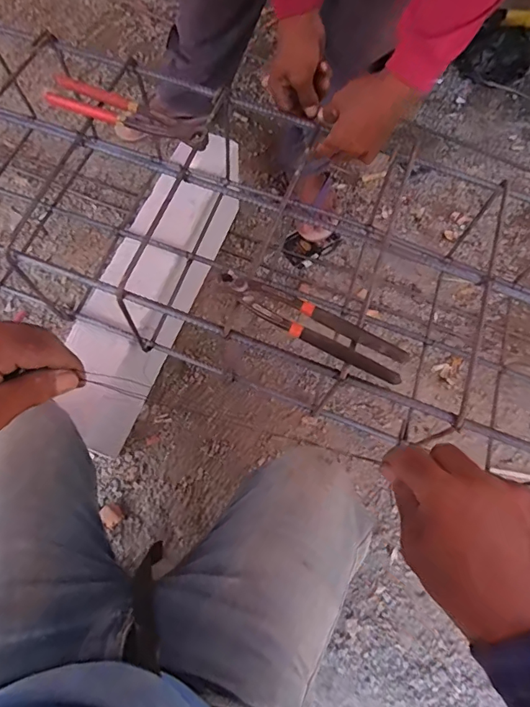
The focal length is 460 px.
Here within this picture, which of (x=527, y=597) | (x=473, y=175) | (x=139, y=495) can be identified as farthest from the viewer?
(x=473, y=175)

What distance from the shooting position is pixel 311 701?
72.4 cm

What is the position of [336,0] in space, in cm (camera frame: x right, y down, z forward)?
(10.9, -53.9, 69.9)

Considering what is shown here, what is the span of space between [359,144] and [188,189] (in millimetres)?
327

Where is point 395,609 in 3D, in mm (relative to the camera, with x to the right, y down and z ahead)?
(209, 411, 763)

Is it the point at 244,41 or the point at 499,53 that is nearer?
the point at 244,41

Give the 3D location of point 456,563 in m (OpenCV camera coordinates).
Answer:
(0.106, 0.116, 0.263)

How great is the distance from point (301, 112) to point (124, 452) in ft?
2.06

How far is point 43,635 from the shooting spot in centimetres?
45.2

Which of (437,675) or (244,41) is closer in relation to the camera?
(437,675)

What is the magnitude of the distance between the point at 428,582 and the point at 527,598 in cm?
5.0

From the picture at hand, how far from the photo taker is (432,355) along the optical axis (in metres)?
0.92

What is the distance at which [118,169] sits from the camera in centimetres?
104.3

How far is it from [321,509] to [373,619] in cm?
32.6

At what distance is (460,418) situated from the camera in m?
0.49

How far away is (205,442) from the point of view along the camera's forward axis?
33.35 inches

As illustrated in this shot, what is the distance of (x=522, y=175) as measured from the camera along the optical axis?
1.05m

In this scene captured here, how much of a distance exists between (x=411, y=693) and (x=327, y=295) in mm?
686

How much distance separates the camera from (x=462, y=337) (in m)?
0.92

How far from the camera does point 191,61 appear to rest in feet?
3.02

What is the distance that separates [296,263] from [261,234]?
0.331ft

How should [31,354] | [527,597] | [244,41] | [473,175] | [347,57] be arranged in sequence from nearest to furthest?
[527,597] → [31,354] → [347,57] → [244,41] → [473,175]

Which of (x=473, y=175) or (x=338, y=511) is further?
(x=473, y=175)
